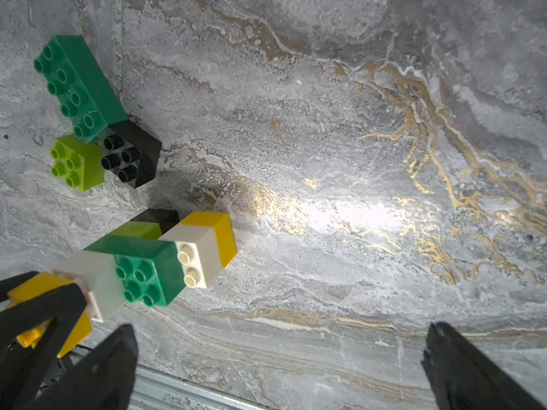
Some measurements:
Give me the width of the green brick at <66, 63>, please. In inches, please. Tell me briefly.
Best guess: 1.4 inches.
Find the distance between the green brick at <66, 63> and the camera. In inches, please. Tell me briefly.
About 8.0 inches.
